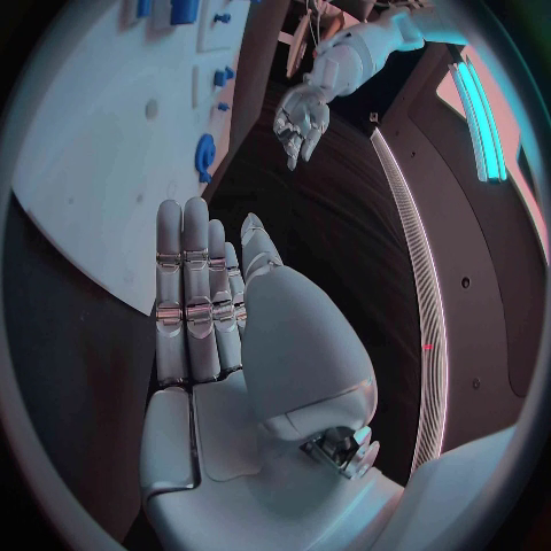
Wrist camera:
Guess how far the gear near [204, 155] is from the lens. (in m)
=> 0.24
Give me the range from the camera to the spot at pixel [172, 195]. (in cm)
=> 20
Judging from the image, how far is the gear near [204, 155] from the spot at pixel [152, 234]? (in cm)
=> 15
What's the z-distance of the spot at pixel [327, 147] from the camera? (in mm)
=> 1384
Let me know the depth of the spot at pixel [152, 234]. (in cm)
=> 18
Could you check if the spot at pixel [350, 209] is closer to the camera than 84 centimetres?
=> No
